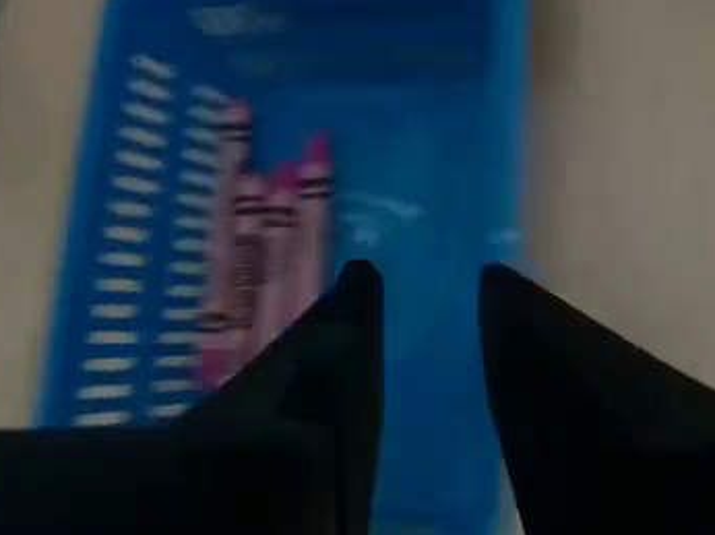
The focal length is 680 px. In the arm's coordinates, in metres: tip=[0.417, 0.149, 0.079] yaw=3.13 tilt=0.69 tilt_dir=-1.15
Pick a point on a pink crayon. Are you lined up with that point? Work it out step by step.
Pink crayon: at (315, 168)
Where the gripper would land, going straight down: (514, 315)
Offset right in the image ≈ -0.058 m
Offset up in the image ≈ 0.044 m
Image right, in the arm's axes = (cos(yaw), sin(yaw)) = (cos(3.13), sin(3.13)) = (-1.000, 0.012)
Image up, in the arm's axes = (-sin(yaw), cos(yaw)) = (-0.012, -1.000)
Move = offset right · image right + offset up · image up = -0.058 · (-1.000, 0.012) + 0.044 · (-0.012, -1.000) = (0.057, -0.045) m
Target = tip + move = (0.417, 0.149) + (0.057, -0.045) = (0.474, 0.104) m
Length of the move = √(0.057² + (-0.045)²) = 0.073 m
Lined up (within 0.02 m)? 0.073 ≥ 0.02, so no
